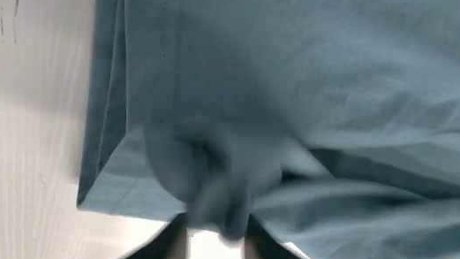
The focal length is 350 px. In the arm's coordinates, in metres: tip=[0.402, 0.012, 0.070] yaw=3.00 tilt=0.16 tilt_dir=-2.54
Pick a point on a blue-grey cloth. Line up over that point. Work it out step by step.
Blue-grey cloth: at (317, 97)
Going straight down, the gripper lands at: (214, 217)
Gap right in the image ≈ 0.055 m
Gap up in the image ≈ 0.027 m
Image right, in the arm's axes = (cos(yaw), sin(yaw)) = (cos(3.00), sin(3.00)) = (-0.990, 0.141)
Image up, in the arm's axes = (-sin(yaw), cos(yaw)) = (-0.141, -0.990)
Move = gap right × image right + gap up × image up = 0.055 × (-0.990, 0.141) + 0.027 × (-0.141, -0.990) = (-0.058, -0.019) m
New position = tip + move = (0.402, 0.012) + (-0.058, -0.019) = (0.344, -0.007) m
Length of the move = √((-0.058)² + (-0.019)²) = 0.061 m
Lined up before the move (within 0.02 m)? 0.061 ≥ 0.02, so no
